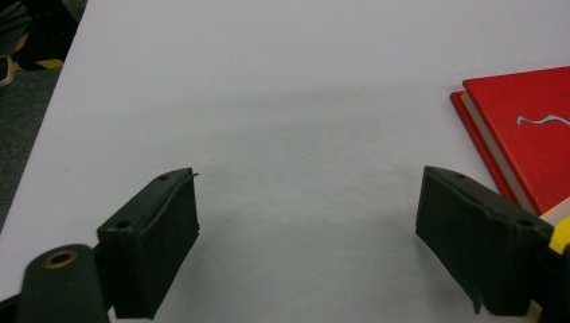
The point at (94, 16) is 0 millimetres above the table.
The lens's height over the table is 106 millimetres.
